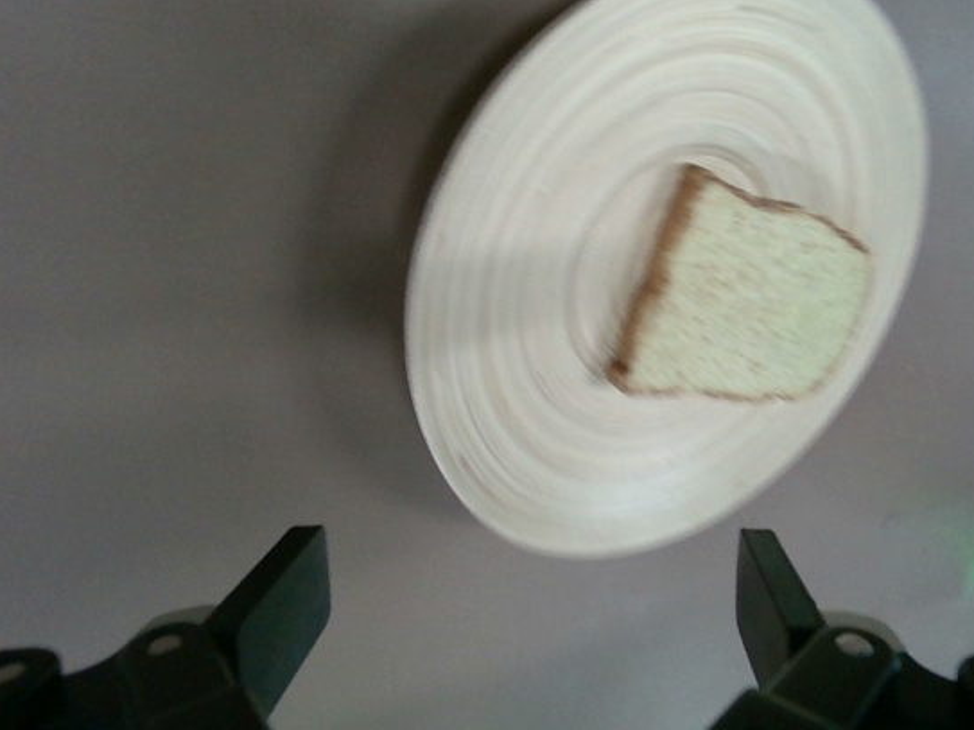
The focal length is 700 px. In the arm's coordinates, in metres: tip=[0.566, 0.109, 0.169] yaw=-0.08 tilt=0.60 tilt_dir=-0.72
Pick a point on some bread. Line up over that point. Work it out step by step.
Bread: at (747, 304)
Spot straight below the gripper: (362, 314)
Error right in the picture: about 0.192 m
Error up in the picture: about -0.030 m
Picture right, in the arm's axes = (cos(yaw), sin(yaw)) = (cos(-0.08), sin(-0.08)) = (0.997, -0.080)
Picture up, in the arm's axes = (-sin(yaw), cos(yaw)) = (0.080, 0.997)
Move = error right * picture right + error up * picture up = 0.192 * (0.997, -0.080) + (-0.030) * (0.080, 0.997) = (0.189, -0.045) m
Goal = tip + move = (0.566, 0.109) + (0.189, -0.045) = (0.755, 0.064) m
Length of the move = sqrt(0.189^2 + (-0.045)^2) = 0.194 m
Lined up to begin with (within 0.02 m)? 0.194 >= 0.02, so no
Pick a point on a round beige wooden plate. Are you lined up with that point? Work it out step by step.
Round beige wooden plate: at (747, 65)
Spot straight below the gripper: (362, 314)
Error right in the picture: about 0.183 m
Error up in the picture: about 0.091 m
Picture right, in the arm's axes = (cos(yaw), sin(yaw)) = (cos(-0.08), sin(-0.08)) = (0.997, -0.080)
Picture up, in the arm's axes = (-sin(yaw), cos(yaw)) = (0.080, 0.997)
Move = error right * picture right + error up * picture up = 0.183 * (0.997, -0.080) + 0.091 * (0.080, 0.997) = (0.190, 0.076) m
Goal = tip + move = (0.566, 0.109) + (0.190, 0.076) = (0.756, 0.185) m
Length of the move = sqrt(0.190^2 + 0.076^2) = 0.205 m
Lined up (within 0.02 m)? 0.205 >= 0.02, so no
